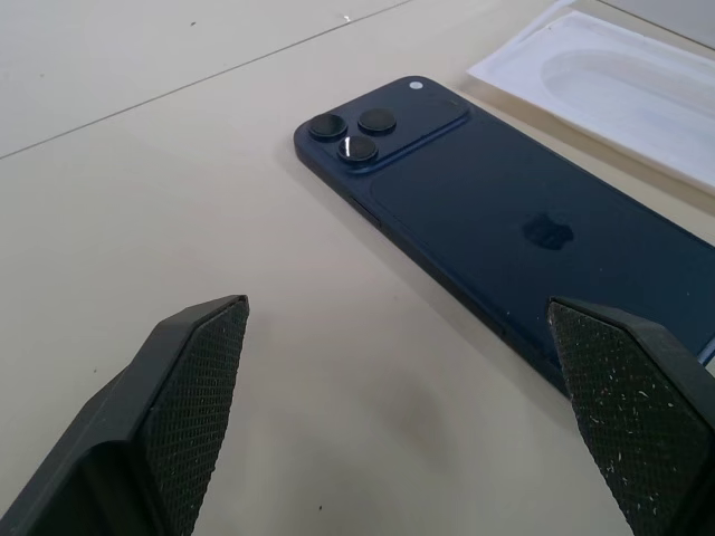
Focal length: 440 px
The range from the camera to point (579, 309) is 0.088 m.
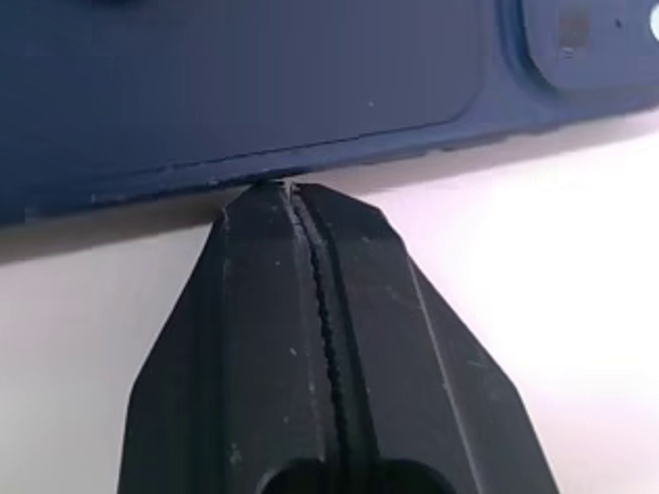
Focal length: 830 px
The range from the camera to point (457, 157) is 0.123 m.
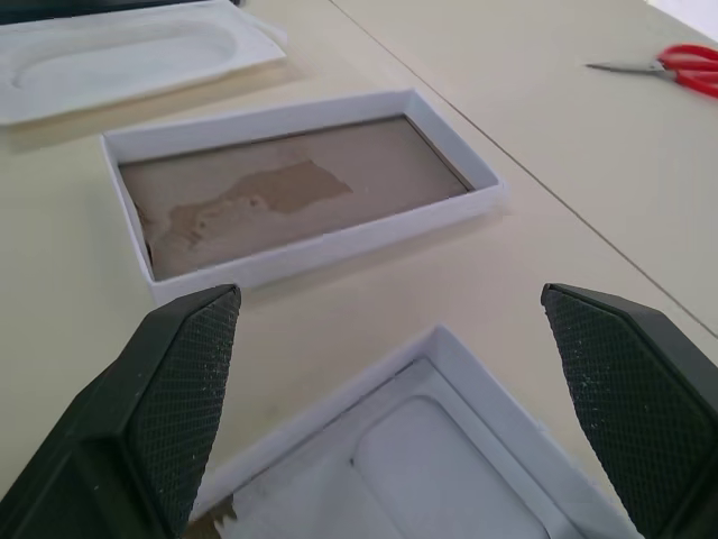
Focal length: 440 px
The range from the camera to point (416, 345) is 0.181 m.
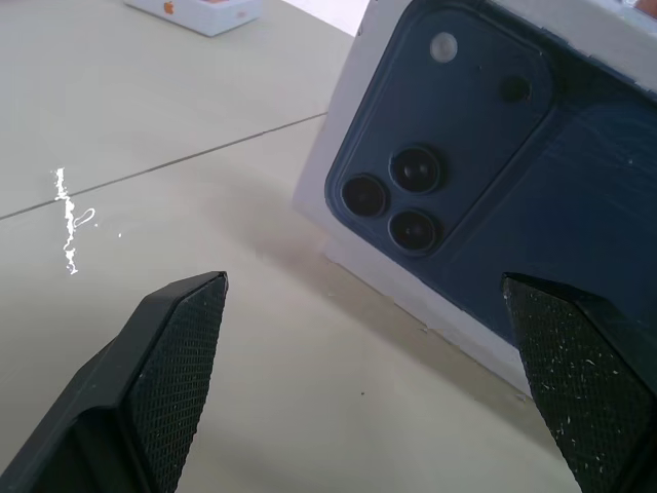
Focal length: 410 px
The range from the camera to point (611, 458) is 0.063 m.
